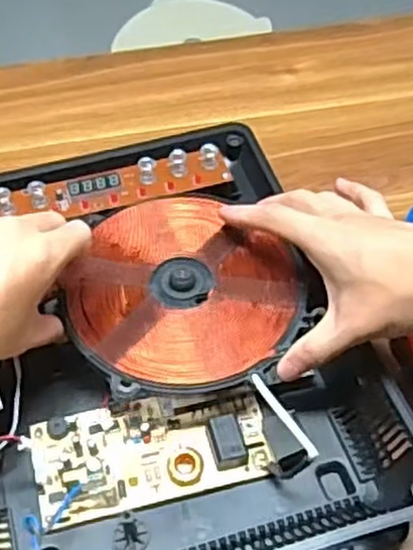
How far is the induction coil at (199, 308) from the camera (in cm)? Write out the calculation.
Edges: (57, 293), (310, 293)
True span ~ 16.4 cm
Apparent span = 310 - 57 = 253 px
Focal length ~ 720 px
Distance = focal length * true span / apparent span = 720 * 16.4 / 253 = 46.7 cm
